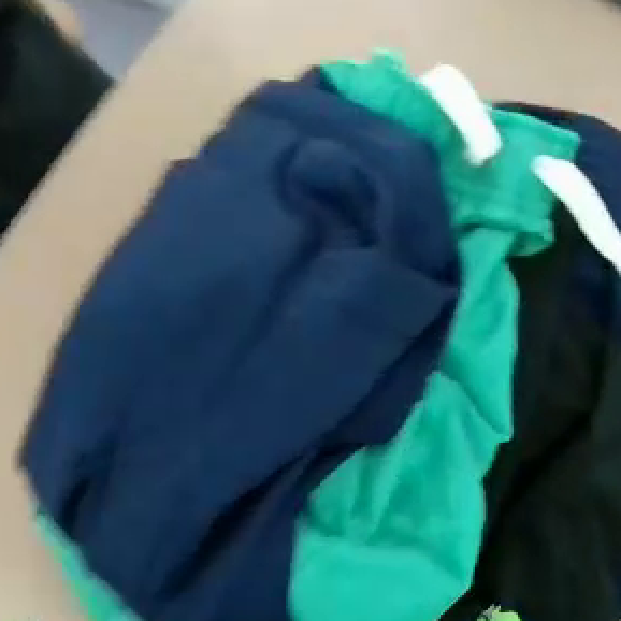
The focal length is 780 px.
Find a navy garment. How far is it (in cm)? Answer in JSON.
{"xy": [256, 334], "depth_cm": 27.1}
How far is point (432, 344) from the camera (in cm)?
26.7
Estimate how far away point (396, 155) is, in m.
0.273
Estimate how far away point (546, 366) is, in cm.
32.9
